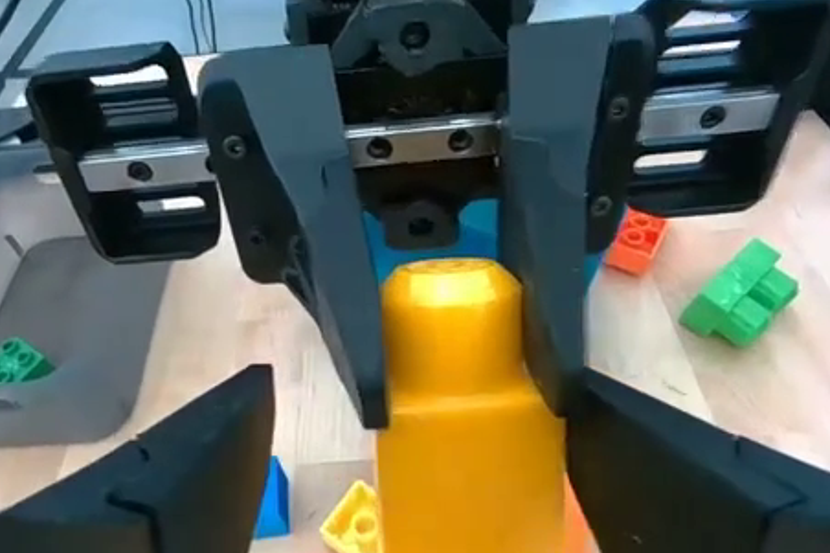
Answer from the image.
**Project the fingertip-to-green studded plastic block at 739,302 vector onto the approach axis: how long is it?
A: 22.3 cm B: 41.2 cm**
A

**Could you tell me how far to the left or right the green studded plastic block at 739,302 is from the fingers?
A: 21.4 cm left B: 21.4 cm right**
B

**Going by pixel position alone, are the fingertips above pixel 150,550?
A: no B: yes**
B

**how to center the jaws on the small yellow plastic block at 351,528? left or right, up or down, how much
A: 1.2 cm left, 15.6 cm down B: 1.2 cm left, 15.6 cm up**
A

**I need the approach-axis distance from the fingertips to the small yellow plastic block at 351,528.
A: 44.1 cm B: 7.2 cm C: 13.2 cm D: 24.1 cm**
C

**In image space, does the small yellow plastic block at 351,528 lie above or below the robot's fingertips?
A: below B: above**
A

